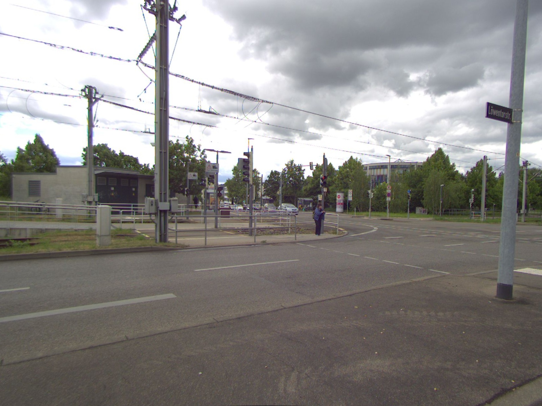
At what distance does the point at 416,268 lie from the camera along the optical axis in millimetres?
7782

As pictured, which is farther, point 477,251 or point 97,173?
point 97,173

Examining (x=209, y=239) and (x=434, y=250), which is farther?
(x=209, y=239)

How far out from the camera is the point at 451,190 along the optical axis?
2141 inches

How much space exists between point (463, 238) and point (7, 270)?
53.8 ft

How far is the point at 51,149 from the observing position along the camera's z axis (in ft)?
137

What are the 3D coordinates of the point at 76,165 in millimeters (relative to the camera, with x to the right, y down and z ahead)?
(-15739, -2925, 26758)

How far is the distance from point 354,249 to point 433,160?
62.7m

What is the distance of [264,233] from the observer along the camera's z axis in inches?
598

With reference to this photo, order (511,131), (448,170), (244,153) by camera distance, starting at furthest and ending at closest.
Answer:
(448,170), (244,153), (511,131)

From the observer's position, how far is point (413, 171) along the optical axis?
66.1m

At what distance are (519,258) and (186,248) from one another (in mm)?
9671

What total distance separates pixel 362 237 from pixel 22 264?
483 inches

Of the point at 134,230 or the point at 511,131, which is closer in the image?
the point at 511,131

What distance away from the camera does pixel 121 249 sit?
948 cm

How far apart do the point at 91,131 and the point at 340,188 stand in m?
50.2

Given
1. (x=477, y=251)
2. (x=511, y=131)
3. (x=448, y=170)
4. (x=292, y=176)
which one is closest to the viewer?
(x=511, y=131)

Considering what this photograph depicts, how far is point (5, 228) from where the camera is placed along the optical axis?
43.8ft

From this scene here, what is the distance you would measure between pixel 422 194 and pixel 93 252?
5599cm

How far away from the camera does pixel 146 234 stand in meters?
13.9

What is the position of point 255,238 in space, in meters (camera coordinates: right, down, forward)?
(-0.59, 1.31, 12.71)

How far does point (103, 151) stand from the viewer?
49.0m

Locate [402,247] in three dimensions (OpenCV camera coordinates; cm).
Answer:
(458, 147, 1161)
